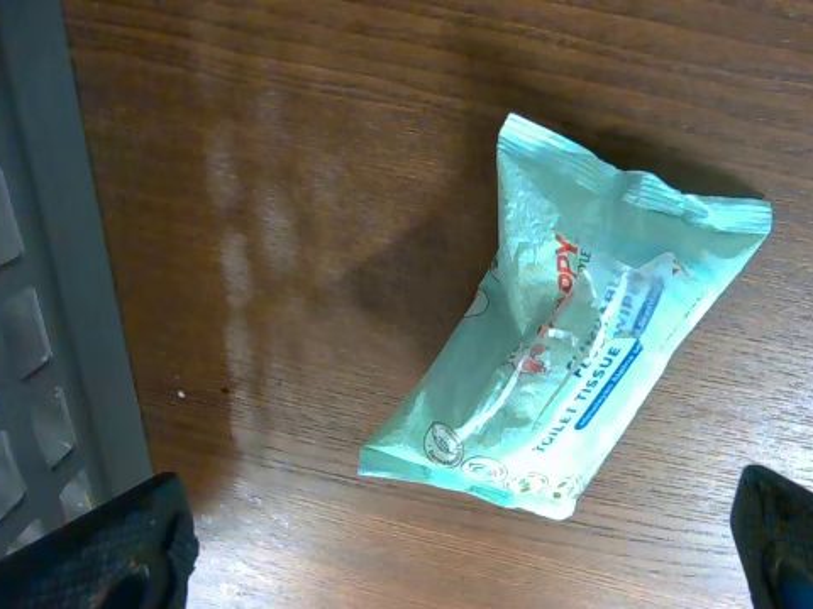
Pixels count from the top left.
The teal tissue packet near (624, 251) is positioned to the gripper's right.
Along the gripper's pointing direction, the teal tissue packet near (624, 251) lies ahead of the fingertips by 0.066 m.
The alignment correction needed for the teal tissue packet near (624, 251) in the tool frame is 0.042 m to the right and 0.021 m up.
